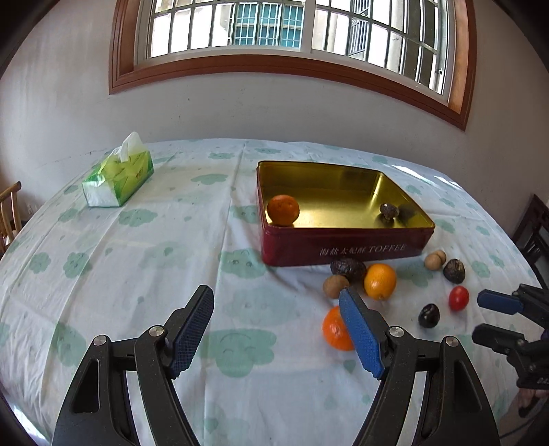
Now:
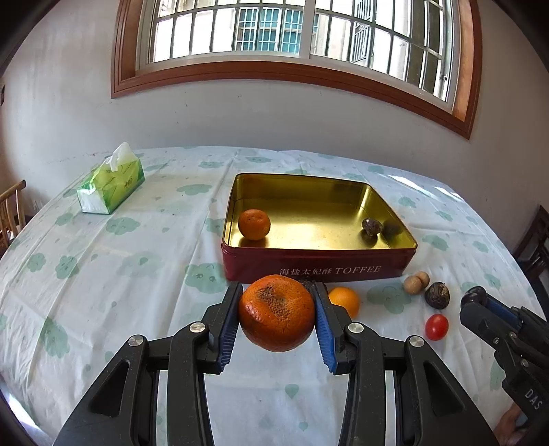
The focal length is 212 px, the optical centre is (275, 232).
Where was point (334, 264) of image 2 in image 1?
[367, 242]
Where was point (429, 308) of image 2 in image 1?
[448, 282]
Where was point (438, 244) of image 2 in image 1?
[446, 227]
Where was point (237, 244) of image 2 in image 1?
hidden
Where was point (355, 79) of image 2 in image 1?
[355, 73]
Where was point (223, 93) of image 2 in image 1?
[227, 86]
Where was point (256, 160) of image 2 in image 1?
[265, 151]
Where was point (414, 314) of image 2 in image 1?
[437, 288]
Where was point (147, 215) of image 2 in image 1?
[163, 206]
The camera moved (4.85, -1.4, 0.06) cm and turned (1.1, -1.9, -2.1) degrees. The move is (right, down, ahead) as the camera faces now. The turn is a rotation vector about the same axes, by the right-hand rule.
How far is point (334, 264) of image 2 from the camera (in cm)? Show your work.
Same point in image 1: (367, 242)
Lens distortion: too large to triangulate
Depth by eye ≈ 21.3 cm
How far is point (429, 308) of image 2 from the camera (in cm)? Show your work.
Same point in image 1: (448, 282)
Lens distortion: too large to triangulate
Depth by eye ≈ 20.4 cm
